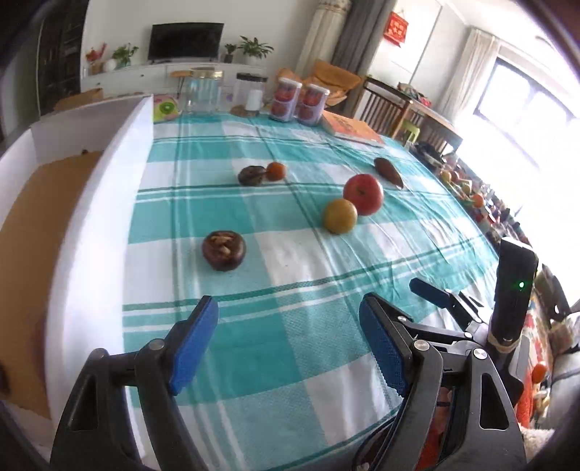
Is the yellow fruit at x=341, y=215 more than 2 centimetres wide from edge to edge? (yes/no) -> Yes
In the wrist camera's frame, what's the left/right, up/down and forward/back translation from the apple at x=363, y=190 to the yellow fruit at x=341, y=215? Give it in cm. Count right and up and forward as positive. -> -4.5, -4.2, -3.4
